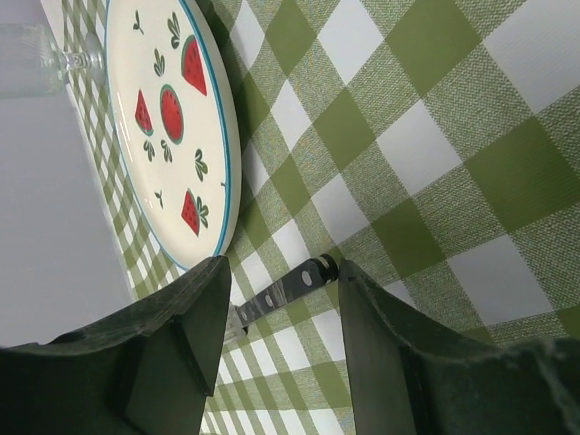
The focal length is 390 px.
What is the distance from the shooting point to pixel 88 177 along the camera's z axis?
0.57 metres

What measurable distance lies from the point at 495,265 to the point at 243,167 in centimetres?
14.7

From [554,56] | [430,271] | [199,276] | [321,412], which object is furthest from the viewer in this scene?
[321,412]

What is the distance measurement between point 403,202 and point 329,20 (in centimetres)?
7.4

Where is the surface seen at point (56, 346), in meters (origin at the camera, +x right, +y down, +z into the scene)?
(-0.039, 0.022, 0.065)

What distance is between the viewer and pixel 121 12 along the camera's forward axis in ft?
0.93

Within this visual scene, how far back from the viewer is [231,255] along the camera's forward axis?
0.27 meters

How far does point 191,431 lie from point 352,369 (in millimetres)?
46

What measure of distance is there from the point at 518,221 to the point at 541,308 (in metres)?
0.03

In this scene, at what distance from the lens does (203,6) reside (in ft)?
0.72

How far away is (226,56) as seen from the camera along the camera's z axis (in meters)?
0.21

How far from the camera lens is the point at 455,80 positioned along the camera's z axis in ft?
0.38

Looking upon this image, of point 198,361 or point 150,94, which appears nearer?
point 198,361

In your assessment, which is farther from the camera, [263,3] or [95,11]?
[95,11]

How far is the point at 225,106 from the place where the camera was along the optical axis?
193 mm

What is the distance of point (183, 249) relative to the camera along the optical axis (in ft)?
1.01

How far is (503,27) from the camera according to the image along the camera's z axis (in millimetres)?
101

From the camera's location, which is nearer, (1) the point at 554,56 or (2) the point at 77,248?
(1) the point at 554,56

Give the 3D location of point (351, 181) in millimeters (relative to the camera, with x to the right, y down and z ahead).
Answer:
(25, -15, 160)

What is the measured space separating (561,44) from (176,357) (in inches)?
4.55

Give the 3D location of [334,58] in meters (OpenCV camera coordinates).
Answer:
(0.017, -0.061, 0.151)

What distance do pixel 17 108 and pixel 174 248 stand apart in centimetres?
42.2

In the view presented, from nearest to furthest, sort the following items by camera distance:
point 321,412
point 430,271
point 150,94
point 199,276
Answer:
1. point 199,276
2. point 430,271
3. point 321,412
4. point 150,94
